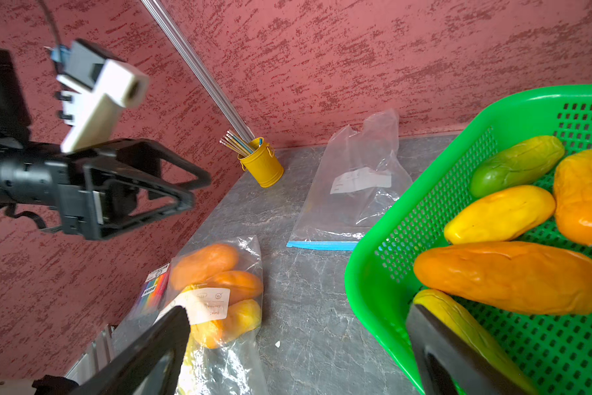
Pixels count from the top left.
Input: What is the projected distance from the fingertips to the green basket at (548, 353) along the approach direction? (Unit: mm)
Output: 64 mm.
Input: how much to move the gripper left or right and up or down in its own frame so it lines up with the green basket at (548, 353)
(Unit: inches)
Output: 9.3 in right, 5.2 in down.
